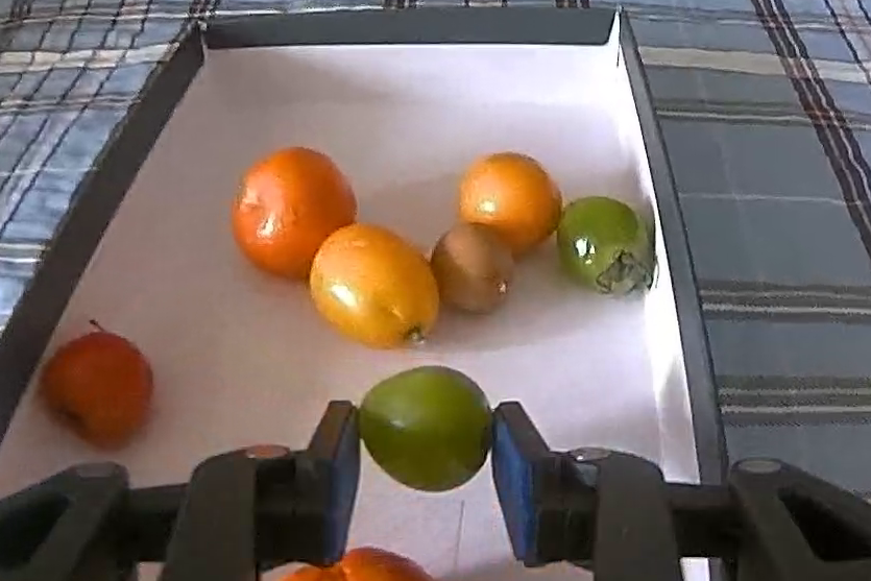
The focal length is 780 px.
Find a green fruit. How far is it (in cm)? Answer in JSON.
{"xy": [426, 426], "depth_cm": 13.2}
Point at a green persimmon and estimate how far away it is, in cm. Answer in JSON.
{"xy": [603, 241], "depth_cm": 21.5}
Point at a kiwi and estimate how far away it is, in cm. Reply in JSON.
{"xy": [473, 267], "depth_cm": 21.1}
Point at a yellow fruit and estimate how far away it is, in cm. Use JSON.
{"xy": [373, 283], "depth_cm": 20.2}
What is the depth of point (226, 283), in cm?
24.1
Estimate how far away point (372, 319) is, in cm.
20.3
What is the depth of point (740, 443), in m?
0.190
